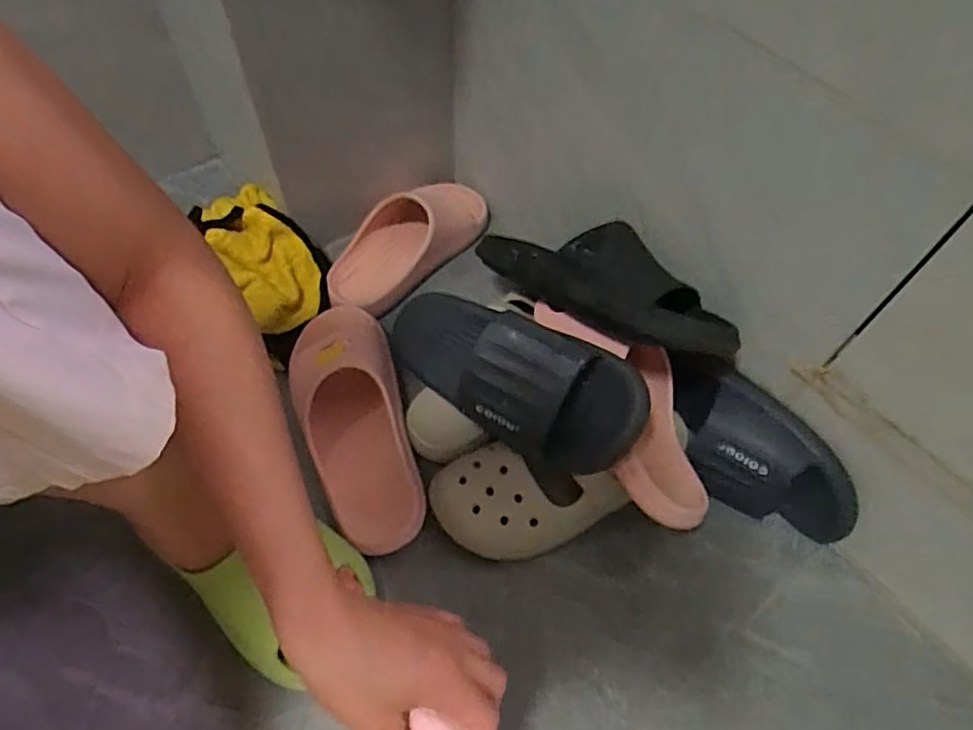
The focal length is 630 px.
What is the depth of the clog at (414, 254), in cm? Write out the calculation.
Edge pixels: (331, 305), (474, 190)
Physical span parallel to the image plane ~ 20.9 cm
Span in pixels = sqrt((474 - 331)**2 + (305 - 190)**2) = 184 px
Depth = focal length * physical span / span in pixels = 630 * 20.9 / 184 = 71.6 cm
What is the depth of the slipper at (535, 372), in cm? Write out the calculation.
Edge pixels: (389, 331), (639, 435)
Physical span parallel to the image plane ~ 23.6 cm
Span in pixels = sqrt((639 - 389)**2 + (435 - 331)**2) = 271 px
Depth = focal length * physical span / span in pixels = 630 * 23.6 / 271 = 54.9 cm
